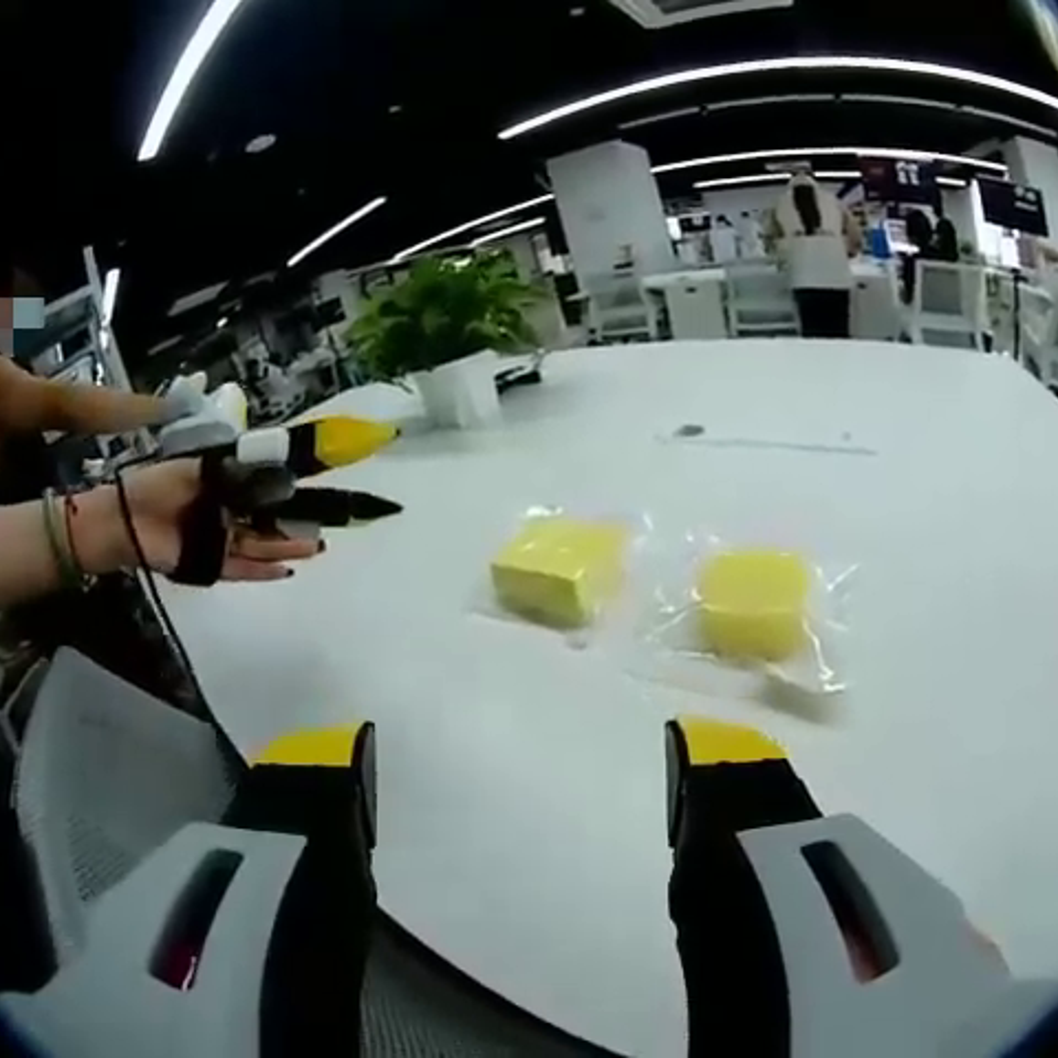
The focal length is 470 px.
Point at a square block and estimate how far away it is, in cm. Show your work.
Location: (560, 567)
Edge pixels: (492, 565), (622, 579)
Size in pixels = √((622 − 492)² + (579 − 565)²) = 131 px
Actual size ≈ 10.3 cm
Depth = focal length × actual size / size in pixels = 470 × 10.3 / 131 = 37.0 cm
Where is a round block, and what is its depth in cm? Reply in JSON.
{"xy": [754, 600], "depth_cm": 25.8}
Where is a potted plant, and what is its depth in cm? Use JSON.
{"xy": [444, 331], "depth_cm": 73.9}
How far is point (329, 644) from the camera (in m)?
0.396
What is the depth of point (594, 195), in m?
4.183
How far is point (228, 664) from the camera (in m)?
0.404
